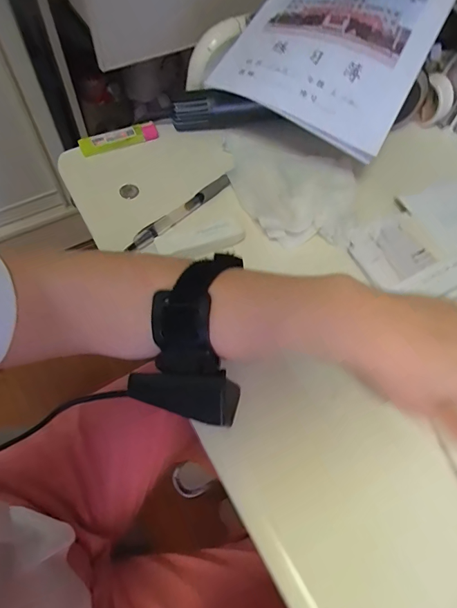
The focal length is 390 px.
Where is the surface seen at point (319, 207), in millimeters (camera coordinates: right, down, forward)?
(83, -88, 362)

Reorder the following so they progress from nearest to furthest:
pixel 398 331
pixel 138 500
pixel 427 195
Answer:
pixel 398 331 → pixel 427 195 → pixel 138 500

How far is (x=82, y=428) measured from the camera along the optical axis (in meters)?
0.524

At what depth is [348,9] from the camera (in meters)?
0.357

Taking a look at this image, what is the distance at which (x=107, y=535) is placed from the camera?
0.490m

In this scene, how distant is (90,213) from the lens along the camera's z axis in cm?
52.5

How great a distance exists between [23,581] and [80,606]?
8.5cm

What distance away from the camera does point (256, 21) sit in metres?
0.380

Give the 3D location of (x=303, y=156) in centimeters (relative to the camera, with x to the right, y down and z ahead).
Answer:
(7.7, -15.0, 40.4)

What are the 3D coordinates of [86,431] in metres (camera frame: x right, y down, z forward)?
(-0.190, 0.171, 0.524)

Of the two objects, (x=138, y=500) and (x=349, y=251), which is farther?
(x=138, y=500)

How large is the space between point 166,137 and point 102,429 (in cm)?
38.0

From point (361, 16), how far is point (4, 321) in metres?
0.384

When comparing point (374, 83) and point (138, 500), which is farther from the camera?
point (138, 500)

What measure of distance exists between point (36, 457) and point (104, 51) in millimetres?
616

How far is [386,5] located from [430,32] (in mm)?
46

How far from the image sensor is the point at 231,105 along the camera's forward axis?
400 millimetres

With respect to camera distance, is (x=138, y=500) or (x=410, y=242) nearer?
(x=410, y=242)

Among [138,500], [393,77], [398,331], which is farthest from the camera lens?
[138,500]

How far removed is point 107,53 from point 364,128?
19.81 inches

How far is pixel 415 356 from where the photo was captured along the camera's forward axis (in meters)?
0.217

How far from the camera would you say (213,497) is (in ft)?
2.980

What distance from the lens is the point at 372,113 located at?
0.337 metres
